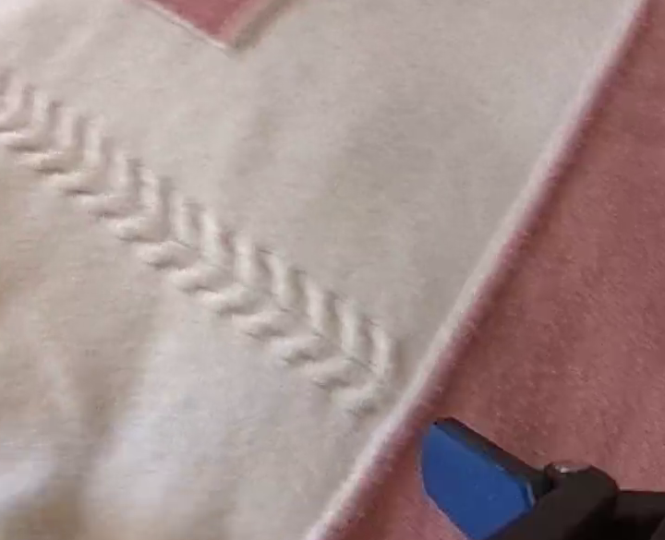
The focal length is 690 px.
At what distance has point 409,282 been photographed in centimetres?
17.7

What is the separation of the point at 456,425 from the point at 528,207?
7.5 centimetres

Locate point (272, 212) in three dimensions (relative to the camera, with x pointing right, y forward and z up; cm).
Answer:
(-1.5, 17.8, 1.5)

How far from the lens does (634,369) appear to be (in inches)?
7.20

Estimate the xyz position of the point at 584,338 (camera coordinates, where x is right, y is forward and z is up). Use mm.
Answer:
(71, 183, -19)

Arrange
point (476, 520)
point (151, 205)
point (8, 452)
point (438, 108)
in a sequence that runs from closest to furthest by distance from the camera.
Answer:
point (476, 520), point (8, 452), point (151, 205), point (438, 108)

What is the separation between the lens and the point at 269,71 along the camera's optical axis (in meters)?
0.19

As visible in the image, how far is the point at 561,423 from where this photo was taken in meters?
0.17

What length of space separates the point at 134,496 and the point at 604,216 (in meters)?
0.15

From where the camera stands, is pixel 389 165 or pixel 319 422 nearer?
pixel 319 422

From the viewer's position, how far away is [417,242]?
0.596 feet

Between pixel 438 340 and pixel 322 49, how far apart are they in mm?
92

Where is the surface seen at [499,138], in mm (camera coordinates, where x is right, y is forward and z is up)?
(50, 198, 38)

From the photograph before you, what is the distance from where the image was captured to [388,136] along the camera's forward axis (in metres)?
0.19

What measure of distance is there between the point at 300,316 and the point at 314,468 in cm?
3.8

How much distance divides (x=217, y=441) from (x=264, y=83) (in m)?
0.10

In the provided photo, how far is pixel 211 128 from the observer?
0.18 metres

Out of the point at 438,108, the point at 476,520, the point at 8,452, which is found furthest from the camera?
the point at 438,108

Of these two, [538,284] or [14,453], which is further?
[538,284]

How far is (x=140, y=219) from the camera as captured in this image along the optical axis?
0.570 feet

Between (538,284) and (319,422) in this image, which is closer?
(319,422)

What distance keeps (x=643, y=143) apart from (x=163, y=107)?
152mm

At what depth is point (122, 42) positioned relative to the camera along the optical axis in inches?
7.50
